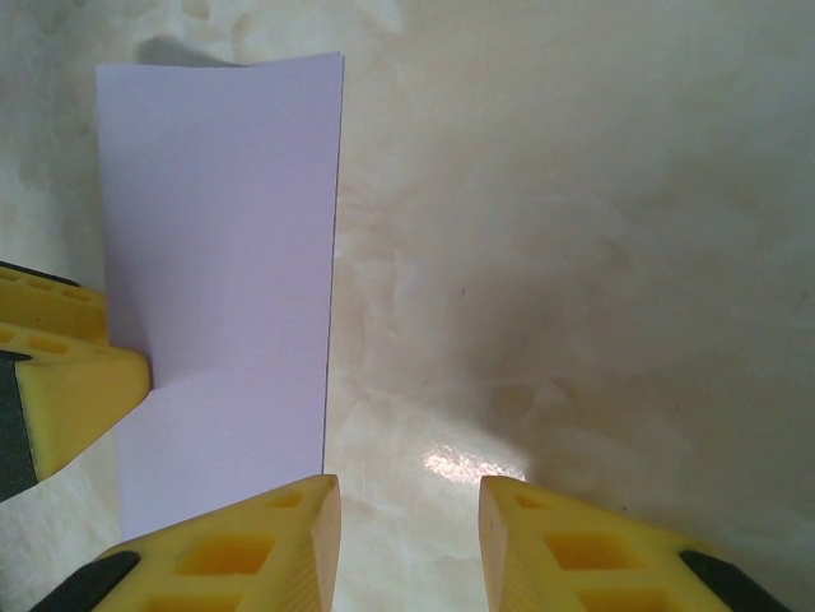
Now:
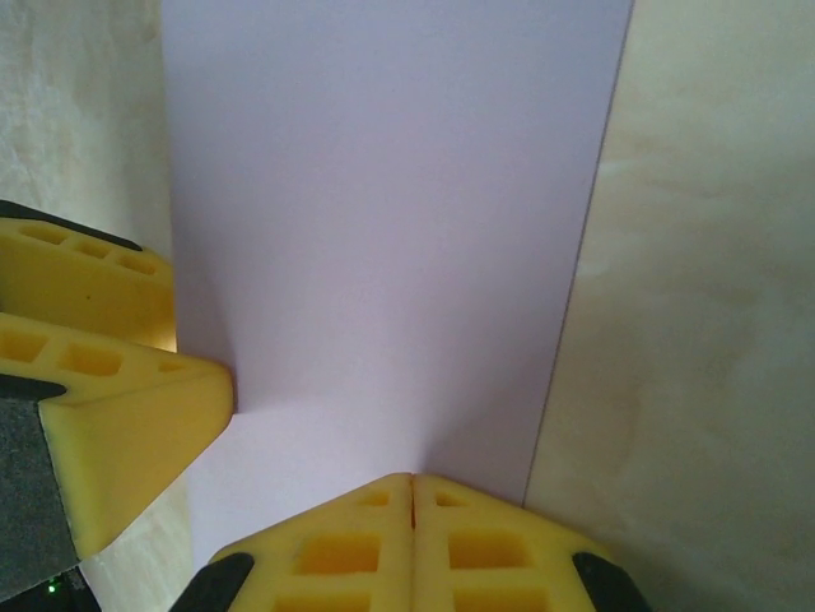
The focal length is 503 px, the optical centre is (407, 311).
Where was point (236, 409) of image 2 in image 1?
[152, 386]
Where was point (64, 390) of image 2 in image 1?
[31, 358]
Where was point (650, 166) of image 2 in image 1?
[345, 196]
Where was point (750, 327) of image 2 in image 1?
[389, 266]
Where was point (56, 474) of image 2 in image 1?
[26, 409]
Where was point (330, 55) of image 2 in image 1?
[201, 146]
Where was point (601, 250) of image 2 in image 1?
[334, 240]
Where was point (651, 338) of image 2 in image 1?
[358, 281]
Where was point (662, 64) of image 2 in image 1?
[343, 149]
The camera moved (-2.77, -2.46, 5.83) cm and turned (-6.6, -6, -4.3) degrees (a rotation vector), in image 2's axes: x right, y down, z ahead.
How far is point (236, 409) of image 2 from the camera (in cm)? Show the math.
Same point in image 1: (152, 386)
Lens distortion: small
Without the rotation = (152, 386) rotated by (6.6, 6, 4.3) degrees = (214, 309)
Shift in y = 309 − 409 = -100 px
Pixels from centre = 309 − 311 = -2 px
Depth = (focal length × move down − pixels from centre × move ahead) ÷ shift = (503 × (-2.46) − (-2) × 5.83) ÷ (-100) = (-1237.38 − (-11.66)) ÷ (-100) = -1225.72 ÷ (-100) = 12.3 cm
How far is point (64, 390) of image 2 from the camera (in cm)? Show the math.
Same point in image 1: (31, 358)
Lens distortion: small
Without the rotation = (31, 358) rotated by (6.6, 6, 4.3) degrees = (108, 274)
Shift in y = 274 − 390 = -116 px
Pixels from centre = 274 − 311 = -37 px
Depth = (focal length × move down − pixels from centre × move ahead) ÷ shift = (503 × (-2.46) − (-37) × 5.83) ÷ (-116) = (-1237.38 − (-215.71)) ÷ (-116) = -1021.67 ÷ (-116) = 8.8 cm
